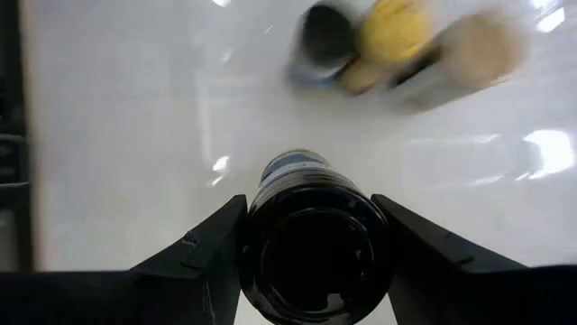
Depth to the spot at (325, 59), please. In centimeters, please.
20.8 cm from the camera.
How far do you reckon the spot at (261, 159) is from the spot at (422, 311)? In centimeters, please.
Best guess: 24.1 cm.
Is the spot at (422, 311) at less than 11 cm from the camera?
Yep
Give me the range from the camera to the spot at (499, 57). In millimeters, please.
Roughly 216 mm from the viewpoint.
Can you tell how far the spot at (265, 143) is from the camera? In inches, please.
Around 12.0 in.
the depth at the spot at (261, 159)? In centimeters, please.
It's 30.2 cm away.
